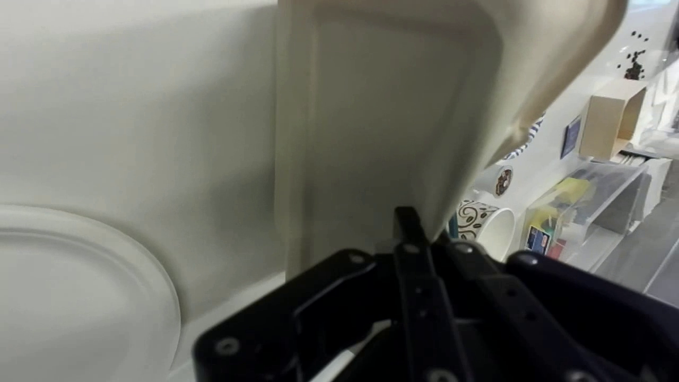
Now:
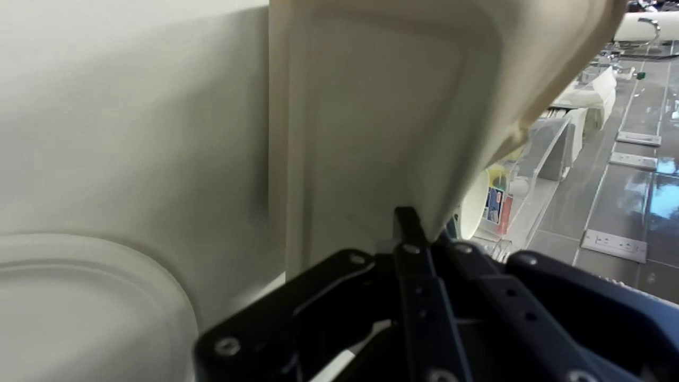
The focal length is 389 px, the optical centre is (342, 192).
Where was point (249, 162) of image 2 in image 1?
[254, 168]
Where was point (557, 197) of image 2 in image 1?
[620, 251]
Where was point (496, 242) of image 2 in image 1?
hidden
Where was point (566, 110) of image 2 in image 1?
[645, 158]
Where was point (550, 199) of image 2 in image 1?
[610, 251]
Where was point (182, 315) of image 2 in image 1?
[166, 299]
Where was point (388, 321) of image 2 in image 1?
on the gripper
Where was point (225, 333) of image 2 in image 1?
on the gripper
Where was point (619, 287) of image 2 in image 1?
on the gripper
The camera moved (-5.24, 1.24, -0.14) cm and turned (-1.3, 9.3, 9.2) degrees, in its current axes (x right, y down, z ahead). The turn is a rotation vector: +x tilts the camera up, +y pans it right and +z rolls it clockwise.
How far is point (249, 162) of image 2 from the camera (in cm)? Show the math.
Same point in image 1: (254, 168)
Lens distortion: small
Without the rotation = (254, 168) rotated by (1.3, -9.3, -9.2) degrees = (181, 178)
Parallax in x = 181 - 249 = -68 px
Pixels from centre = 181 - 342 = -161 px
Depth = (focal length × move right - pixels from centre × move ahead) / parallax = (389 × (-5.24) - (-161) × (-0.14)) / (-68) = (-2038.36 - 22.54) / (-68) = -2060.9 / (-68) = 30.3 cm
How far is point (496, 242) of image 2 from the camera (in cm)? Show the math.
Same point in image 1: hidden, so can't triangulate
Depth by eye ≈ 84.0 cm
